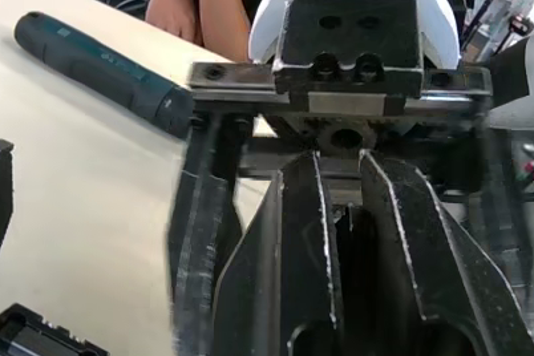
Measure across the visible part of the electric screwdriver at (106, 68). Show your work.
Real span: about 3.8 cm
Edges: (95, 90), (116, 51)
Span in pixels = sqrt((116 - 95)^2 + (90 - 51)^2) = 44 px
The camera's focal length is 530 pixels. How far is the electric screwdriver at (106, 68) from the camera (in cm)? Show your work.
Distance from the camera = focal length * real span / span in pixels = 530 * 3.8 / 44 = 45.8 cm
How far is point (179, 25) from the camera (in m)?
0.824
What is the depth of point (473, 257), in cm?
6.7
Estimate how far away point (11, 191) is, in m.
0.137
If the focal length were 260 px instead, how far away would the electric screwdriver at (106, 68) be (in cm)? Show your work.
Distance from the camera = focal length * real span / span in pixels = 260 * 3.8 / 44 = 22.5 cm
